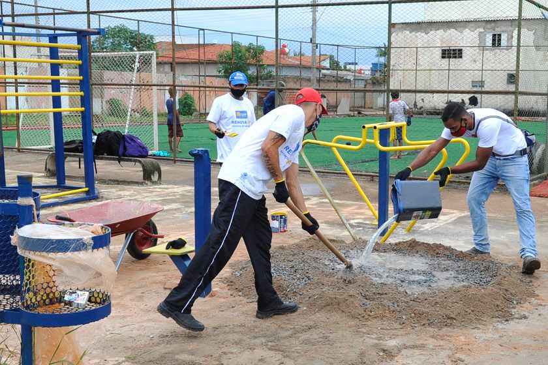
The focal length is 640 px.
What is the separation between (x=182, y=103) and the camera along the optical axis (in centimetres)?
3297

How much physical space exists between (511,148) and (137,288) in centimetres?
358

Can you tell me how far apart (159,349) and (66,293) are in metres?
1.26

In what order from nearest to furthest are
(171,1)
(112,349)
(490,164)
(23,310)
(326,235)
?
(23,310) → (112,349) → (490,164) → (326,235) → (171,1)

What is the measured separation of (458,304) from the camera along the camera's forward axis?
4.84 m

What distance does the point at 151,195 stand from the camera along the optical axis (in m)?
10.2

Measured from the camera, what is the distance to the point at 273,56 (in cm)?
3816

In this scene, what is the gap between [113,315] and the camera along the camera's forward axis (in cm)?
484

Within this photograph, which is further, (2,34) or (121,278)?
(2,34)

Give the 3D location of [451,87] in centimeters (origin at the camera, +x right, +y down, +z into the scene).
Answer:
(961, -515, 3484)

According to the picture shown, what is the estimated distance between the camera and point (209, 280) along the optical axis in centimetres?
441

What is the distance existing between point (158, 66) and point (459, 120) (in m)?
33.6

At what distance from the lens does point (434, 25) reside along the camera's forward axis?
36.2 metres

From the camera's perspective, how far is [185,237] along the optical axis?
7.28 m

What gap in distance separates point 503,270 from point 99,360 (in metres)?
3.54

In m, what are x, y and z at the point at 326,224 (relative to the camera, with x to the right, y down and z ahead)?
(0.66, 0.53, 8.07)

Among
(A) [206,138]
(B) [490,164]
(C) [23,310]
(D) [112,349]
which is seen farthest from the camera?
(A) [206,138]

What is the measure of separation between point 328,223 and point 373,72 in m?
31.4

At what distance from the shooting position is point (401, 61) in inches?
1441

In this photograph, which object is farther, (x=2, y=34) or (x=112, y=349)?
(x=2, y=34)

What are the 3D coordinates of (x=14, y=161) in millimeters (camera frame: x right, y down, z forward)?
(-5830, -462, 14438)

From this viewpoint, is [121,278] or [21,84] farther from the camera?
[21,84]

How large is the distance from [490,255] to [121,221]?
3.63 m
